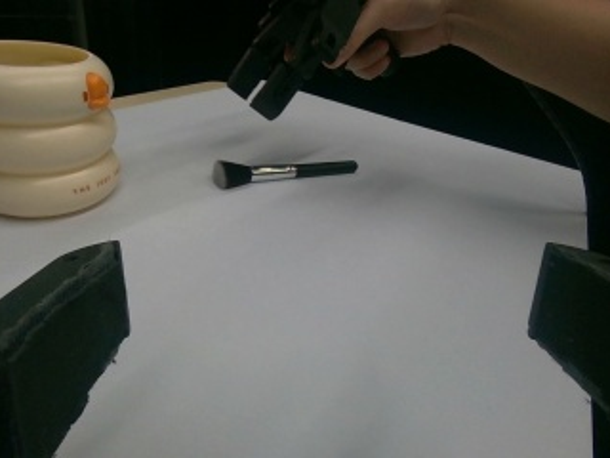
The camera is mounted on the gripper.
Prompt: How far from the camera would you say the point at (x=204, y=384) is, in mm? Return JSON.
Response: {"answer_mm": 193}

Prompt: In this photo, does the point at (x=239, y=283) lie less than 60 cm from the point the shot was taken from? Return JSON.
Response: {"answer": true}

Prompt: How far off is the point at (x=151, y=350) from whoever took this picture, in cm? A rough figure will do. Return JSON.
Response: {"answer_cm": 20}

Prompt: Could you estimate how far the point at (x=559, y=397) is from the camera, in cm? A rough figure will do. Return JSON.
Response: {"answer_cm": 22}

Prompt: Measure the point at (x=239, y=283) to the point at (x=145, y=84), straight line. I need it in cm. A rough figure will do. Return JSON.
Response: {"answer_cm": 218}

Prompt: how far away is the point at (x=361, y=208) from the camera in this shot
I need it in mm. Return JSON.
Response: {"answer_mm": 362}

